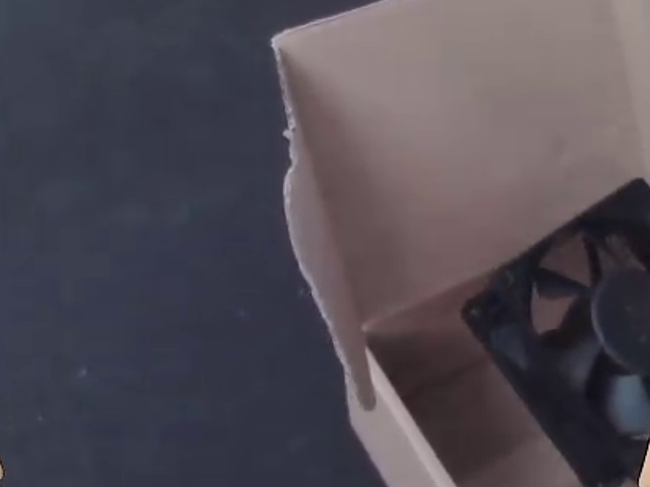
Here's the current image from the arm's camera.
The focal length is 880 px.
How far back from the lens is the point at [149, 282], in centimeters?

Roughly 49.4cm.

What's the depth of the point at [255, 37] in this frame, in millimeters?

Estimated at 623mm.

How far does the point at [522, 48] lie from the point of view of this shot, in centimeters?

35.3cm.

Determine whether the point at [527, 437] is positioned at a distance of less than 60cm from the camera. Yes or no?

Yes.

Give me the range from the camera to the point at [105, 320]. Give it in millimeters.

Maybe 478mm.

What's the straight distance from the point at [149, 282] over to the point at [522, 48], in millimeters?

Roughly 254mm.

